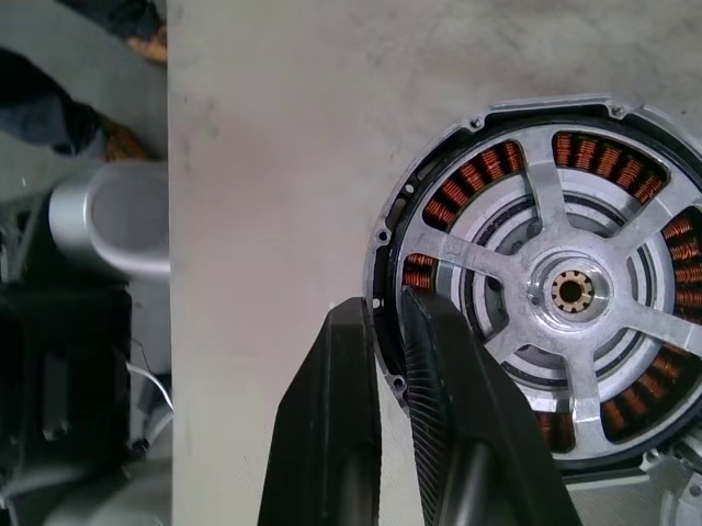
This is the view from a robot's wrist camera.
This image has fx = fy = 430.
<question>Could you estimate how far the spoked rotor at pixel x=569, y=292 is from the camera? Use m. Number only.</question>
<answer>0.094</answer>
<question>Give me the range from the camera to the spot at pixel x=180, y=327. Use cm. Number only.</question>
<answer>16.2</answer>
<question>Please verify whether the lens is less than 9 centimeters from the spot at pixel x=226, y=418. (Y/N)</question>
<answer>N</answer>
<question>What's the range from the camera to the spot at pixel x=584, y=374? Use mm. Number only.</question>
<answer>93</answer>
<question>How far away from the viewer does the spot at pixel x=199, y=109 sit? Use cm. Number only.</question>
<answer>16.7</answer>
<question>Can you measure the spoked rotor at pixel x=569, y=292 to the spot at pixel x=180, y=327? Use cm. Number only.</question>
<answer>13.2</answer>
